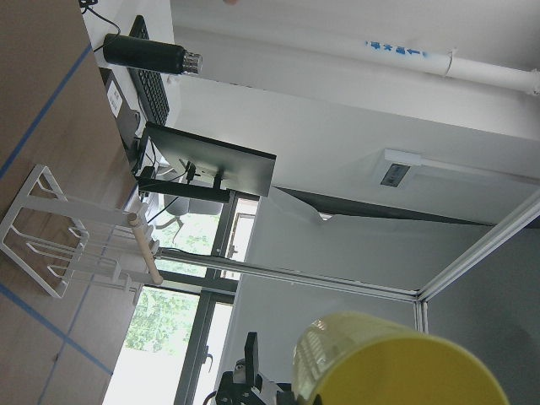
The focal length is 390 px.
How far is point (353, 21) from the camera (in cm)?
256.1
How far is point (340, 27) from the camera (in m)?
2.599
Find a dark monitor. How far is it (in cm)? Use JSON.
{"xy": [242, 169], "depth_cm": 105.8}
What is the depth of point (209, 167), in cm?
110.4
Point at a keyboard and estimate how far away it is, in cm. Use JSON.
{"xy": [147, 80], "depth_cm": 119.0}
